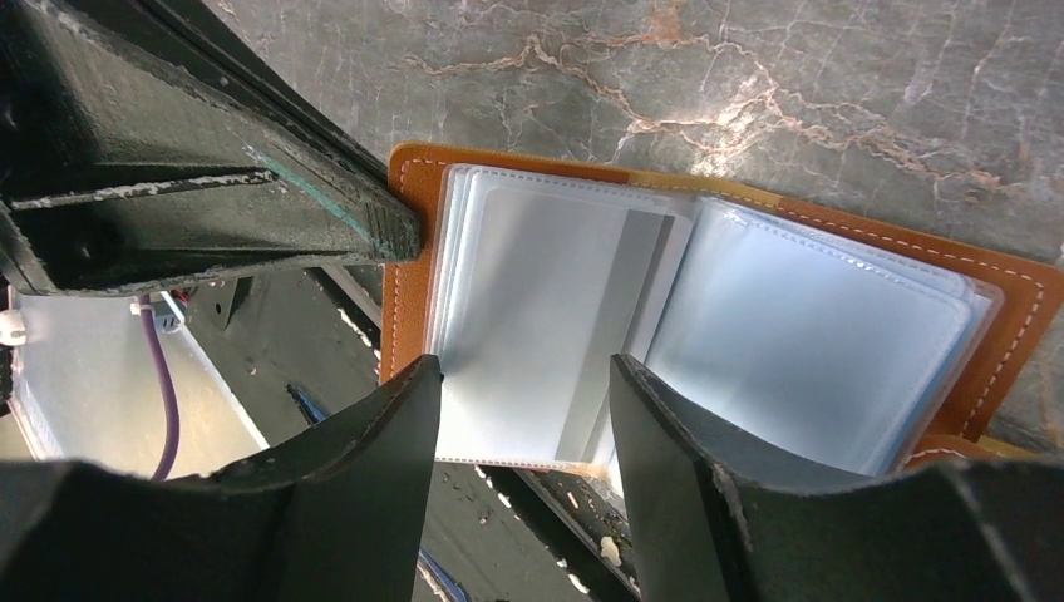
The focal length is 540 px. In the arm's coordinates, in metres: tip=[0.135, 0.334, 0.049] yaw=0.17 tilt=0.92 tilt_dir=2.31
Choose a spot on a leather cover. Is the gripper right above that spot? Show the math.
Leather cover: at (1029, 281)
Going straight down, the gripper lands at: (528, 364)
Gap right in the image ≈ 0.106 m
Gap up in the image ≈ 0.026 m
Image right, in the arm's axes = (cos(yaw), sin(yaw)) = (cos(0.17), sin(0.17)) = (0.986, 0.169)
Image up, in the arm's axes = (-sin(yaw), cos(yaw)) = (-0.169, 0.986)
Move = gap right · image right + gap up · image up = 0.106 · (0.986, 0.169) + 0.026 · (-0.169, 0.986) = (0.100, 0.044) m
Target = tip + move = (0.135, 0.334) + (0.100, 0.044) = (0.235, 0.378) m
Length of the move = √(0.100² + 0.044²) = 0.109 m
Lined up (within 0.02 m)? 0.109 ≥ 0.02, so no
